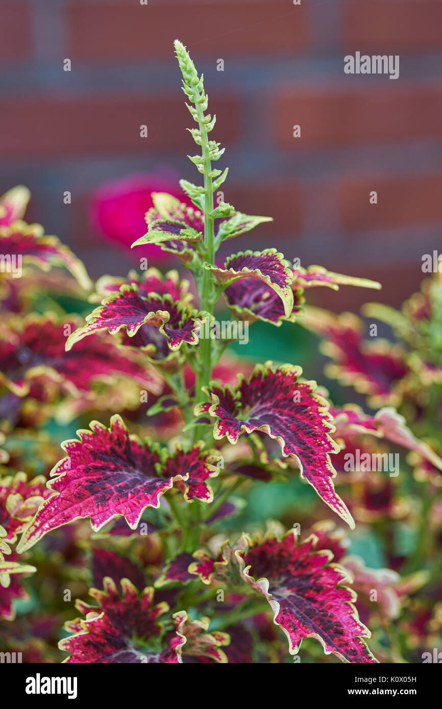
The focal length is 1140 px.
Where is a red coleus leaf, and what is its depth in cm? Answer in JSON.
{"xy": [116, 479], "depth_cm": 45.4}
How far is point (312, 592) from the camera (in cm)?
46.2
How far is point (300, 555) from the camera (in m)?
0.478
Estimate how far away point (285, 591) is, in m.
0.466
